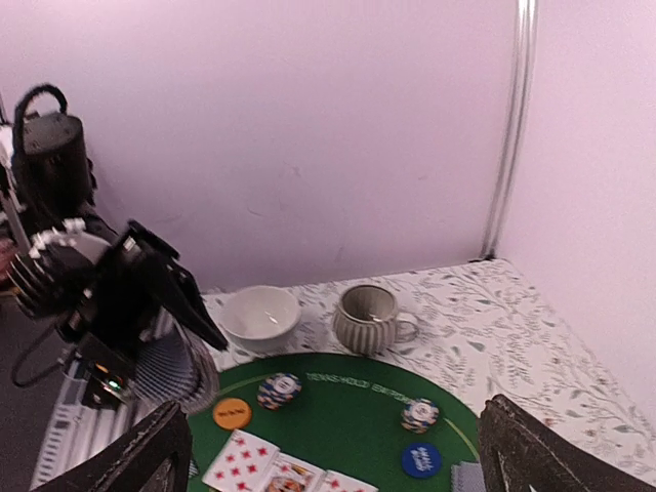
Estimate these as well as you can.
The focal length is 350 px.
Q: Estimate the left/right move needed to align the gripper with the blue disc @ x=420, y=458. Use mm. Answer in JSON. Count right as positive.
A: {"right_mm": 107}
Q: Estimate the left/right move needed to align the gripper with the orange disc @ x=233, y=414. Use mm. Answer in JSON. Positive means right.
A: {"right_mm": -126}
Q: Along the tool's pointing axis, how far past the tip is the orange disc @ x=233, y=414 in mm? Answer in JSON.
A: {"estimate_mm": 211}
Q: If the gripper moves 300 millimetres in the direction it points, is it still short of the blue disc @ x=420, y=458, or not? Answer in JSON.
A: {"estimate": false}
